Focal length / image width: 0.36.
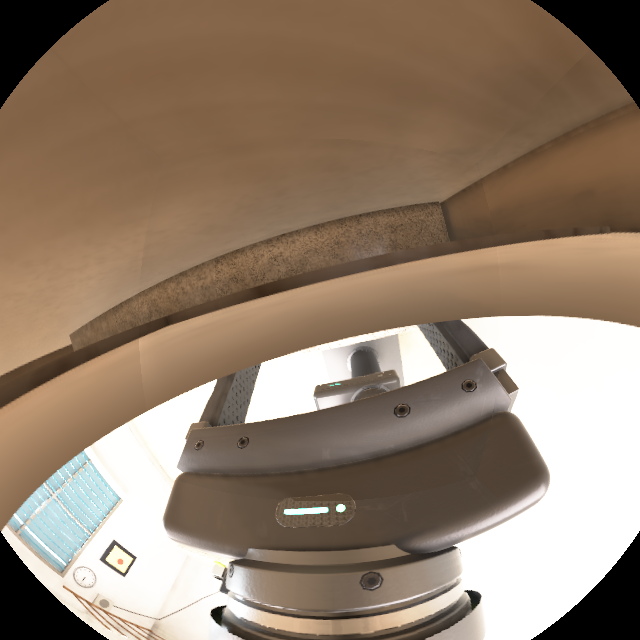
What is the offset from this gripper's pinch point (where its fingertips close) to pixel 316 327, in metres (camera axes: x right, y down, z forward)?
(-0.006, -0.005, -0.128)

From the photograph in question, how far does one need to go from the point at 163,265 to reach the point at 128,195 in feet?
1.31

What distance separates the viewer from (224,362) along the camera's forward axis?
0.071 feet

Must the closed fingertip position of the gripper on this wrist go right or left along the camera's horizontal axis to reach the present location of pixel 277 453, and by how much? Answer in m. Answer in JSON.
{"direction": "left", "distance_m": 0.018}

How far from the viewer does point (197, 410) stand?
1.93 meters

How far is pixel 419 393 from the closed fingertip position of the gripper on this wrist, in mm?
99

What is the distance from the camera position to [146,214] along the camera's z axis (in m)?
0.21

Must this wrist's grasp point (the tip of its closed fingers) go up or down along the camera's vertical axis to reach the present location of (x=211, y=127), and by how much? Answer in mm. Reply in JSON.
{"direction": "up", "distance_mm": 150}

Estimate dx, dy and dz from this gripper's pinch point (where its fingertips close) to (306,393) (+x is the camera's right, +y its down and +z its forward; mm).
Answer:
(-112, 574, 1604)

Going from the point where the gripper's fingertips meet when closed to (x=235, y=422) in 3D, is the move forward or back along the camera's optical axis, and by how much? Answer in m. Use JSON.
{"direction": "back", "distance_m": 0.046}

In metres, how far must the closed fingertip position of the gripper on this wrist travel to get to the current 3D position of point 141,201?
0.24

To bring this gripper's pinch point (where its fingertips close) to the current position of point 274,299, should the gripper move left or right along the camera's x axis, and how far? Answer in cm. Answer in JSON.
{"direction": "left", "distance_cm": 2.5}

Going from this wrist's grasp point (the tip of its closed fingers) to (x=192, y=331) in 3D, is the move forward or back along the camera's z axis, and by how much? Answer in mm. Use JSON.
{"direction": "back", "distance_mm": 94}

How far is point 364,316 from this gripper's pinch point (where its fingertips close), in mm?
128

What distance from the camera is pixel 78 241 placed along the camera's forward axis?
16.1 centimetres

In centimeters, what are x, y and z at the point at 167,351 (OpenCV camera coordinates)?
(-3.0, 0.6, 3.8)

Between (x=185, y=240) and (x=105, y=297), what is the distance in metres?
0.45

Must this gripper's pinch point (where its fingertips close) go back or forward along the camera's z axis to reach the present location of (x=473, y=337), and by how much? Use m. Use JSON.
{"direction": "back", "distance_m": 0.071}

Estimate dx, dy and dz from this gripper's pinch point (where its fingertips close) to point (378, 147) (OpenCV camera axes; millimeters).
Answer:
(63, -210, 60)

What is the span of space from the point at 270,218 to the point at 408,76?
14.88 inches
